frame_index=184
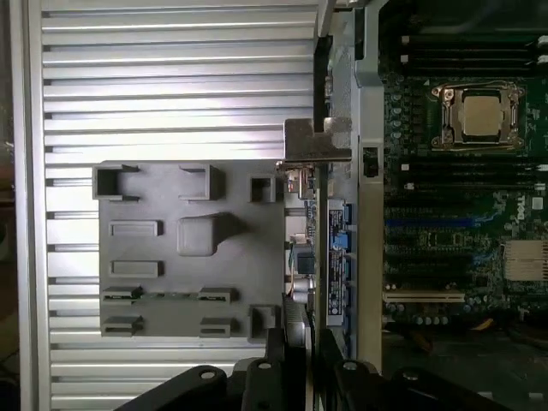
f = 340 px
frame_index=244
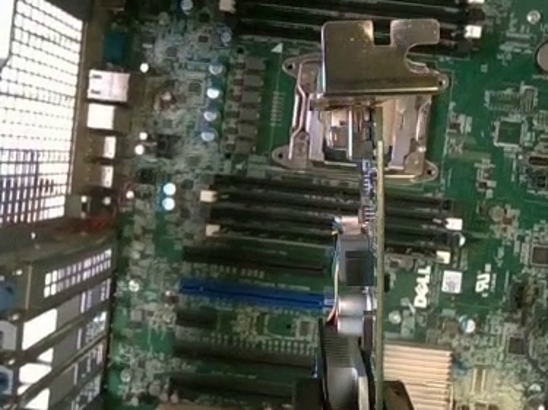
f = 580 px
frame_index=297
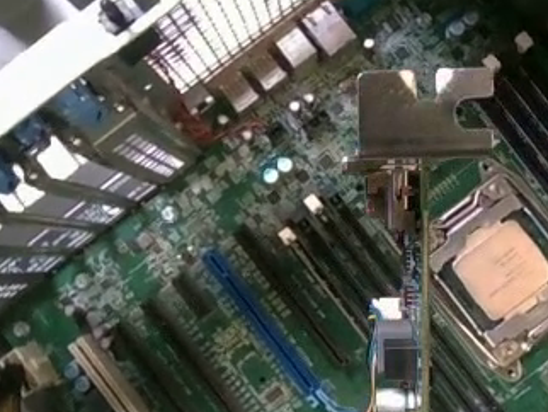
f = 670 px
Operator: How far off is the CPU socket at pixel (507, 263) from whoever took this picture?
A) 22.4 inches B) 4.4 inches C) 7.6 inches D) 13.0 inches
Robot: D
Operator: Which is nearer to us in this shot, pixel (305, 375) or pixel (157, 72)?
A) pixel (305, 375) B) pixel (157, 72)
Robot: B
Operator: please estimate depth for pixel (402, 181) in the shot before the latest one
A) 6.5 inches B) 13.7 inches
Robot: B
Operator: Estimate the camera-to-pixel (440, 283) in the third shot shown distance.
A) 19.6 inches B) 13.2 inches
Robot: B
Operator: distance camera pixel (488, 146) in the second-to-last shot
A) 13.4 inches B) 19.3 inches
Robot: A
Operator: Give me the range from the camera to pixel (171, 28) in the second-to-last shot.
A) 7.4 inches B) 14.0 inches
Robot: B
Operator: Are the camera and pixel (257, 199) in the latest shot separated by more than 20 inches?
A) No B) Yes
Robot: A
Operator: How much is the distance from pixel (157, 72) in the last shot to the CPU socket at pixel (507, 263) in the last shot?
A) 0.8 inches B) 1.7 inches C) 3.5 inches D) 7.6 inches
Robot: D
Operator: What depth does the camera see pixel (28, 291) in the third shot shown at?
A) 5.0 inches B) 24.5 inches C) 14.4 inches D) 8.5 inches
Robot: C
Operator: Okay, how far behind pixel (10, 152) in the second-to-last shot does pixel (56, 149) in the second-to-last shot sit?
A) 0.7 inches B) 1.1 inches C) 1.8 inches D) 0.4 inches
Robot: C
